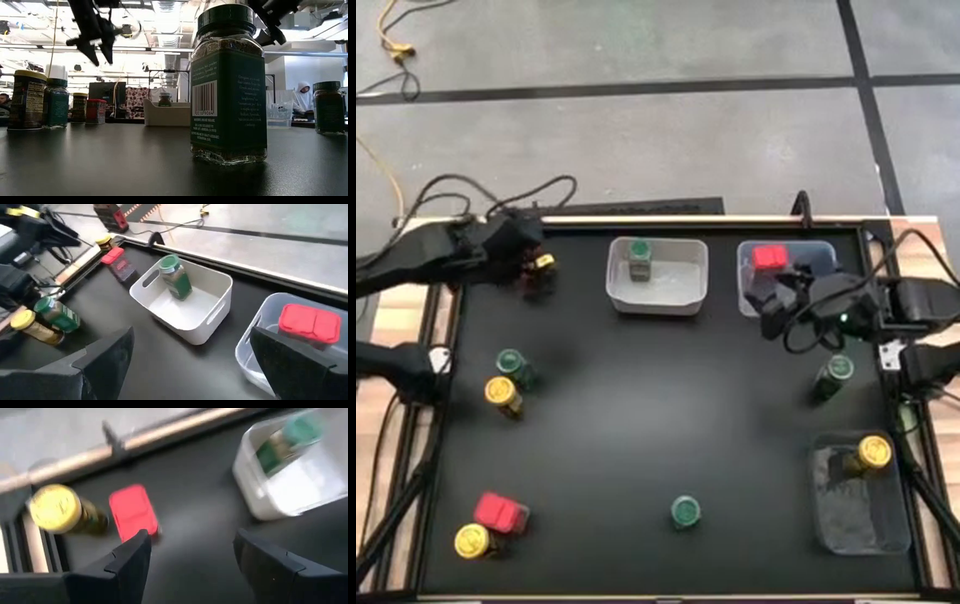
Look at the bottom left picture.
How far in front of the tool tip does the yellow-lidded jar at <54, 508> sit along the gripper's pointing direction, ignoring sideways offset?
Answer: Depth-wise, along the approach, the yellow-lidded jar at <54, 508> lies in front of the fingers by 3.3 inches.
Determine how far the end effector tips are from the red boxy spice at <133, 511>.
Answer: From the fingertips, the distance to the red boxy spice at <133, 511> comes to 5.1 inches.
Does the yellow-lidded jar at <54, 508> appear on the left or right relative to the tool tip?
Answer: With the gripper as reference, the yellow-lidded jar at <54, 508> sits to the left.
